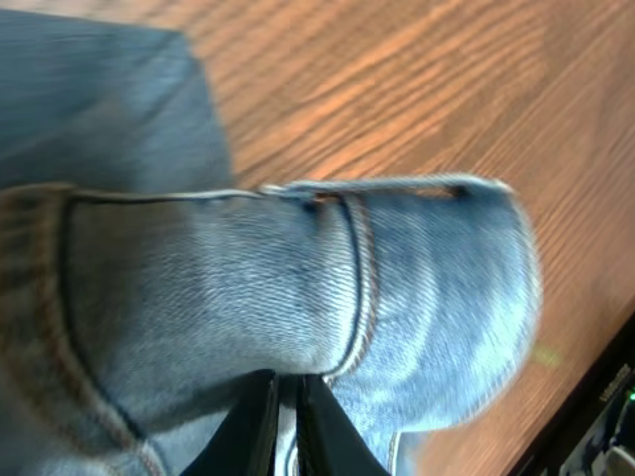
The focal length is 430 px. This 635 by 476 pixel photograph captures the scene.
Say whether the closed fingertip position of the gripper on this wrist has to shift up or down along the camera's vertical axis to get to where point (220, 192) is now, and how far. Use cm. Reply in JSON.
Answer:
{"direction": "up", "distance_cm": 5.3}

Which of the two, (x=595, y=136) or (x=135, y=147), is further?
(x=595, y=136)

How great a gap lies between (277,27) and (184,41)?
4.0 centimetres

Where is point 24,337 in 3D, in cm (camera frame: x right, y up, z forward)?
(-9.1, -3.1, 12.7)

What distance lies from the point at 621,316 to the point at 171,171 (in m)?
0.457

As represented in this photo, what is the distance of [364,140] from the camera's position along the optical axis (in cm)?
21.0

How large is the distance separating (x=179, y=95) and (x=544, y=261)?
0.947 ft

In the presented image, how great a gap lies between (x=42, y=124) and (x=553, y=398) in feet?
1.443

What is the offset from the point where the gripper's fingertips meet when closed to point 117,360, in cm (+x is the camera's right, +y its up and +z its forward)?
(-5.7, -0.5, 3.7)

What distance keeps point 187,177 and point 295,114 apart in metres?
0.055

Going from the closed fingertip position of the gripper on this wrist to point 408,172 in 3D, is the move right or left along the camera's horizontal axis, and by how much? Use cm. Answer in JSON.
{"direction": "right", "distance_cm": 5.4}

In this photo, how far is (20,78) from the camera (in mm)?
129

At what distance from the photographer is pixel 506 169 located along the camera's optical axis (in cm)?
27.7

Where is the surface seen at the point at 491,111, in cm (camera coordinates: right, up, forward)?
(10.1, 7.4, 25.7)

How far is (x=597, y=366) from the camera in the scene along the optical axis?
43.4 centimetres

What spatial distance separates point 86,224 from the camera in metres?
0.138

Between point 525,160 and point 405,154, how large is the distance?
10.8cm

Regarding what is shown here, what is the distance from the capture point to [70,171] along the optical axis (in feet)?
0.467

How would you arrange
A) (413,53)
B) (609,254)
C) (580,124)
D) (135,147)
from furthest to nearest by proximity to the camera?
(609,254) → (580,124) → (413,53) → (135,147)

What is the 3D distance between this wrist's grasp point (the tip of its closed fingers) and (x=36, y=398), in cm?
9.1

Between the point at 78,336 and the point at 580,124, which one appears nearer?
the point at 78,336

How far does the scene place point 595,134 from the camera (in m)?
0.327

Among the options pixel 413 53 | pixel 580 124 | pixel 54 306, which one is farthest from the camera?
pixel 580 124

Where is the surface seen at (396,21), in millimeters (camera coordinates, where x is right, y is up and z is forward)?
(37, 102, 204)

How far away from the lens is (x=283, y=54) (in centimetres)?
17.7

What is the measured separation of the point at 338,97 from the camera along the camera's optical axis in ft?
0.643

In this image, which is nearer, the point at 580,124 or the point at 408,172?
the point at 408,172
